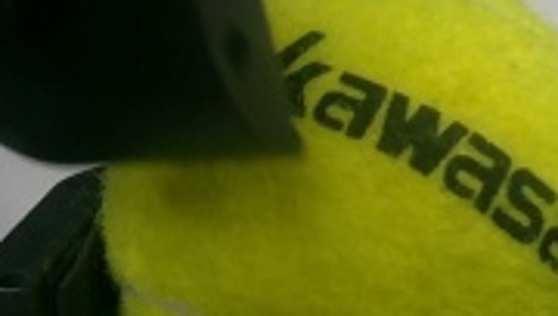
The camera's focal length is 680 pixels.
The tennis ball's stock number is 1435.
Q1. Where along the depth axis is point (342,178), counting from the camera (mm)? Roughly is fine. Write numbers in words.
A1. Fifty millimetres.

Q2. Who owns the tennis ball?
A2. The photo can't show who owns the tennis ball.

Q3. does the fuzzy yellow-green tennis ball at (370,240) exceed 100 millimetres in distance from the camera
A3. No.

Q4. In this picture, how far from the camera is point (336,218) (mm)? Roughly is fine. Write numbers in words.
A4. Forty-nine millimetres.

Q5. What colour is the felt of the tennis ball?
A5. The felt of the tennis ball is yellow-green.

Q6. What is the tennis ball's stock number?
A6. The tennis ball's stock number is 1435.

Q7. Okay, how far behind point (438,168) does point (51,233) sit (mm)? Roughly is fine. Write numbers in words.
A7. Twenty-four millimetres.

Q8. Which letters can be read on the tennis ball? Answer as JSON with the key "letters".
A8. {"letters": "kawas"}

